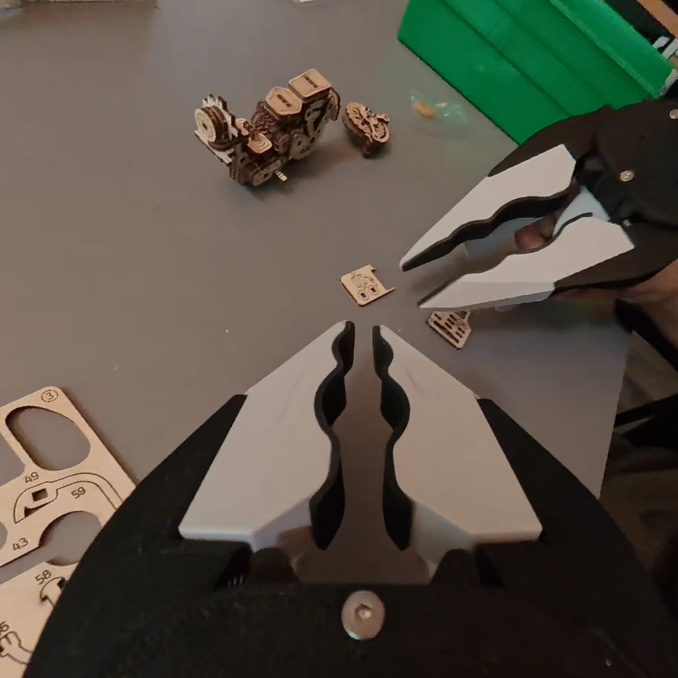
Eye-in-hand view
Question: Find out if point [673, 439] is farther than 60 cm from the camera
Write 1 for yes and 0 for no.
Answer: 0

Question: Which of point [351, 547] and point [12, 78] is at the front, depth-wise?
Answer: point [351, 547]

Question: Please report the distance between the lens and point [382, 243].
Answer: around 25.7 cm

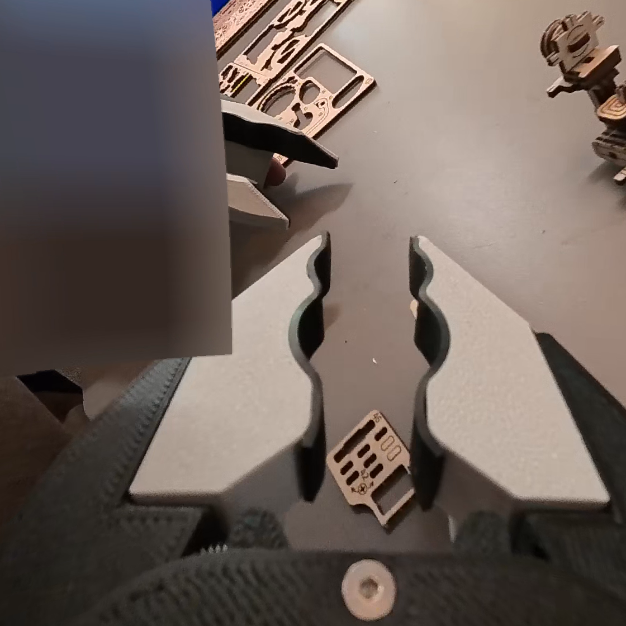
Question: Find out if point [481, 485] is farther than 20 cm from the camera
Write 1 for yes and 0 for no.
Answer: 0

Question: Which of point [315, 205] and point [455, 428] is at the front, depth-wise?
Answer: point [455, 428]

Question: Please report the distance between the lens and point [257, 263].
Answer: around 26.6 cm

